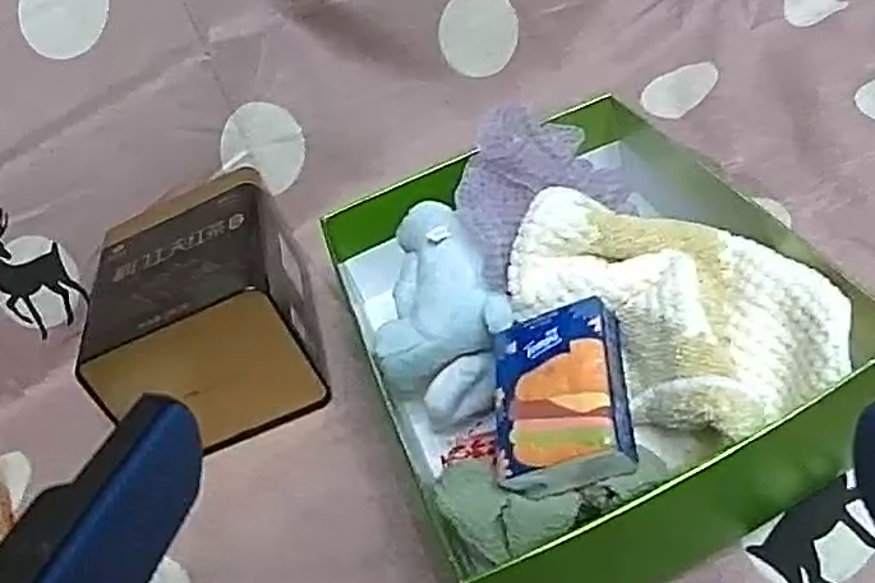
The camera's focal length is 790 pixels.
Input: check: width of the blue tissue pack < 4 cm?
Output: No.
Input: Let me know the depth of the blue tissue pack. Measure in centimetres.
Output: 29.4 cm.
